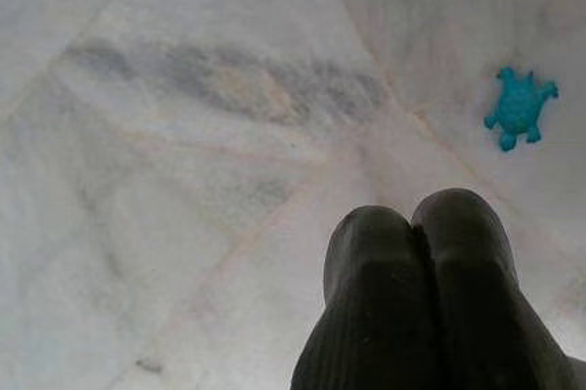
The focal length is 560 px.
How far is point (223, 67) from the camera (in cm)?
65.4
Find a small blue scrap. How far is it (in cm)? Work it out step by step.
Pixel: (522, 98)
Edges: (508, 150), (531, 73)
Span in the image = sqrt((531 - 508)^2 + (150 - 73)^2) = 80 px
Real span ≈ 9.0 cm
Distance = focal length * real span / span in the image = 560 * 9.0 / 80 = 63.0 cm
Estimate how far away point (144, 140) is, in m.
0.660
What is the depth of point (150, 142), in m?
0.660
